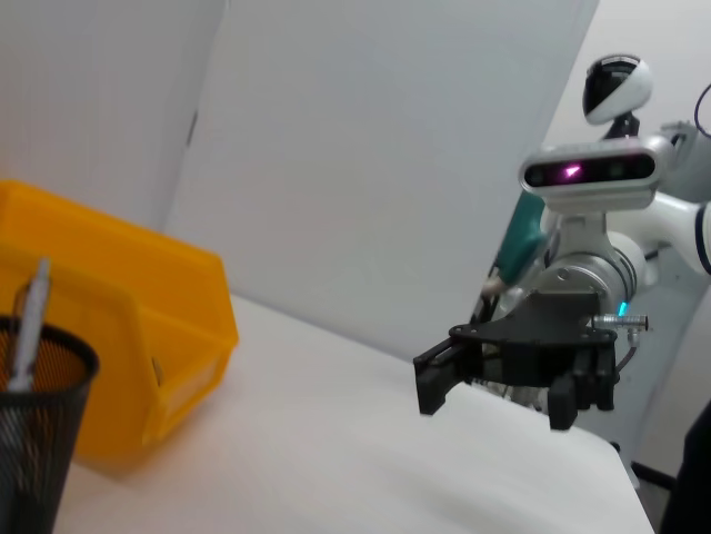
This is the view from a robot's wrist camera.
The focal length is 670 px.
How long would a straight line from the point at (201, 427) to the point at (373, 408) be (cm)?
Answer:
roughly 19.1 cm
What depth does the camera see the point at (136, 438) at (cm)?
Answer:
roughly 40.7 cm
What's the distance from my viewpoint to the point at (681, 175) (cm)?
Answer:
roughly 186.0 cm
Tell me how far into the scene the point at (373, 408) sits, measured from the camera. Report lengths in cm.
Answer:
roughly 64.3 cm
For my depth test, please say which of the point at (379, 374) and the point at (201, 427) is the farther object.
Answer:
the point at (379, 374)
